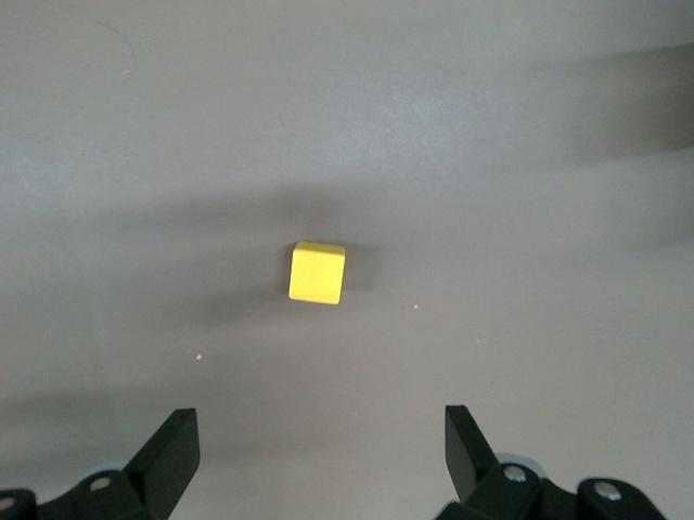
Query: what's the real distance the surface at (328, 209) to the surface at (438, 64)
Report lengths in centimeters.
Result: 17.6
Query: What's the camera depth reading for the surface at (669, 472), in centimeters?
Result: 51.2
Query: Say the depth of the surface at (49, 137). Report lengths in centimeters.
Result: 40.6
Query: At what distance from the camera does the surface at (640, 147) appear, in centimeters?
Result: 42.3
